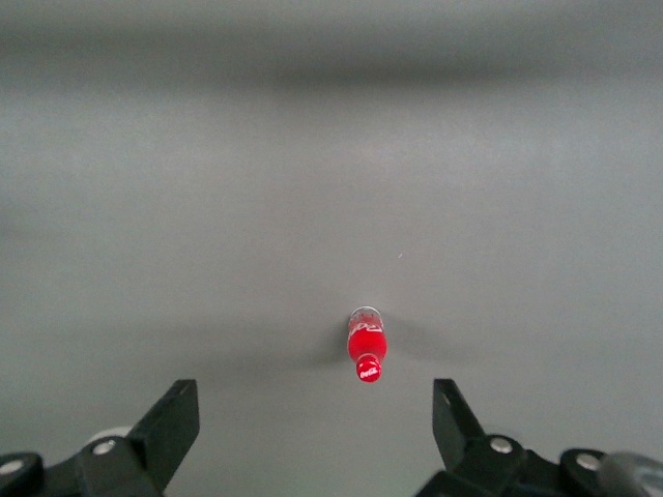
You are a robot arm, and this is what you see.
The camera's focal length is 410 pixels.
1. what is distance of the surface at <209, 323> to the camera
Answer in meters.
0.644 m.
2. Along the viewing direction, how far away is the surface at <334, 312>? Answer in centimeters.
63.6 cm.
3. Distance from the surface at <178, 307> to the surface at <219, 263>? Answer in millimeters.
96 mm.
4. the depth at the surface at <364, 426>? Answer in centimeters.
66.4 cm.
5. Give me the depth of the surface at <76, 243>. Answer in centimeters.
63.3 cm.
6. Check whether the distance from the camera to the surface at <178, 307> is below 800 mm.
Yes.
